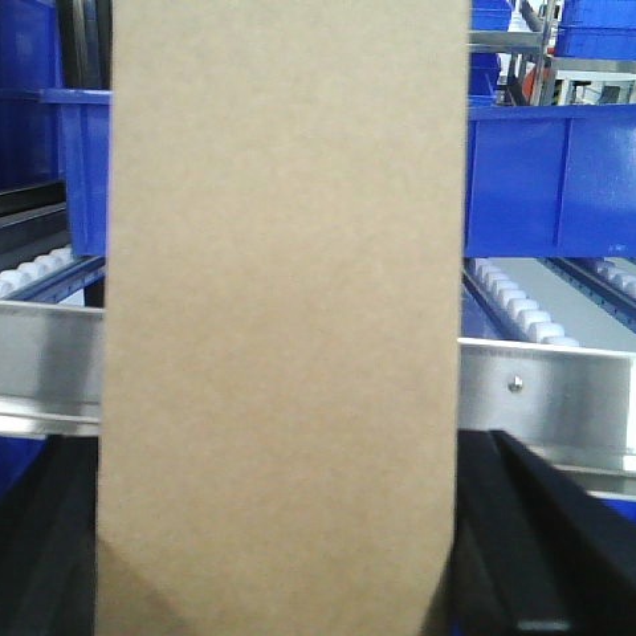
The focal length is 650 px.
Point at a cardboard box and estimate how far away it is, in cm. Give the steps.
Position in the image: (288, 266)
Edge pixels: (104, 312), (458, 323)
Size in pixels = sqrt((458 - 104)**2 + (323 - 312)**2) = 354 px
Actual size ~ 4.7 cm
Depth = focal length * actual size / size in pixels = 650 * 4.7 / 354 = 8.6 cm
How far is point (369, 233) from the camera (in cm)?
8.5
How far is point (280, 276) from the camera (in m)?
0.09
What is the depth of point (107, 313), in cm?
8.7
